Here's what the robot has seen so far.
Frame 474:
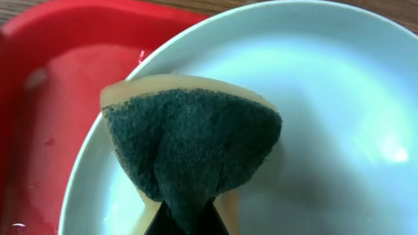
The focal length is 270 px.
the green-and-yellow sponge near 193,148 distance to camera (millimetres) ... 72
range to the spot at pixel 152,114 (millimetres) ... 69
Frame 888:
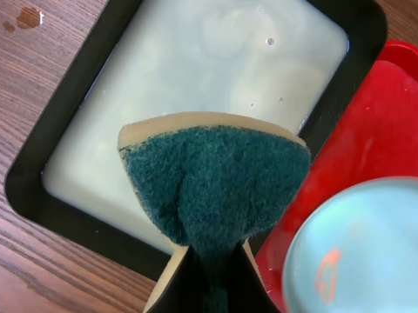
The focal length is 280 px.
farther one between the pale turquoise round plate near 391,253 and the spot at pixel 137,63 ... pale turquoise round plate near 391,253
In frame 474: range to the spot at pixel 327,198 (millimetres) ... 128
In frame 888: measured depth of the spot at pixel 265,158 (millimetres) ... 79
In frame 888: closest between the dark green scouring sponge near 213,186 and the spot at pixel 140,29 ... dark green scouring sponge near 213,186
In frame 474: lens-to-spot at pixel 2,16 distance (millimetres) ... 104
